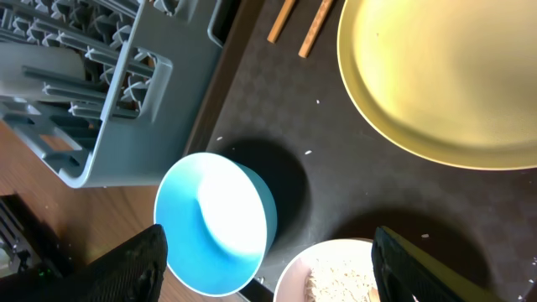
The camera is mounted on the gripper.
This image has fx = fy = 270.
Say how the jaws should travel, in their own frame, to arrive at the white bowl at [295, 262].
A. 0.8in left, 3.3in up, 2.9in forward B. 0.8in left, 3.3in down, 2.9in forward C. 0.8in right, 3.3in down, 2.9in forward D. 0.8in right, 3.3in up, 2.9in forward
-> C
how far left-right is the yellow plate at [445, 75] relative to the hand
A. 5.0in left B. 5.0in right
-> B
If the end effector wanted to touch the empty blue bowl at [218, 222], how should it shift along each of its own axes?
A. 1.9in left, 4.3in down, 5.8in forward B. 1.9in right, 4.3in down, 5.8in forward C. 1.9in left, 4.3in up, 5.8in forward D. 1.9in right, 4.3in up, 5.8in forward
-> A
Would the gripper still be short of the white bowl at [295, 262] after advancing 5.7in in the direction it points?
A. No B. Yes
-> A
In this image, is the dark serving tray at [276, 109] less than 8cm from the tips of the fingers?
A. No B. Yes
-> A
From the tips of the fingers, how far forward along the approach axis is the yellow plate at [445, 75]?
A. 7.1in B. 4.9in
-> B
